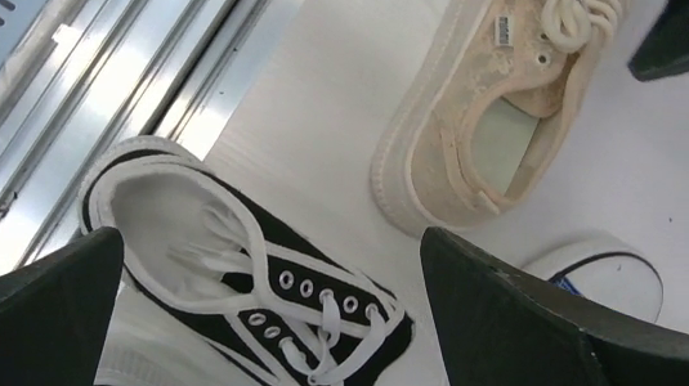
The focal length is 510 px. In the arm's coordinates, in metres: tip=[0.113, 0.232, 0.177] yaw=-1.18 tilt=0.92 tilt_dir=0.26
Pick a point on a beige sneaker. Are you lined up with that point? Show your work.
Beige sneaker: pixel (518, 0)
Where the gripper would land if lowered straight down: (237, 224)
Error right in the picture ≈ 0.168 m
Error up in the picture ≈ 0.131 m
Picture right, in the arm's axes = (cos(yaw), sin(yaw)) = (cos(-1.18), sin(-1.18)) = (0.381, -0.925)
Picture up, in the arm's axes = (-sin(yaw), cos(yaw)) = (0.925, 0.381)
Move = error right × picture right + error up × picture up = 0.168 × (0.381, -0.925) + 0.131 × (0.925, 0.381) = (0.185, -0.105) m
Target = tip + move = (0.113, 0.232) + (0.185, -0.105) = (0.298, 0.127) m
Distance to move = √(0.185² + (-0.105)²) = 0.213 m
Lined up (within 0.02 m)? 0.213 ≥ 0.02, so no
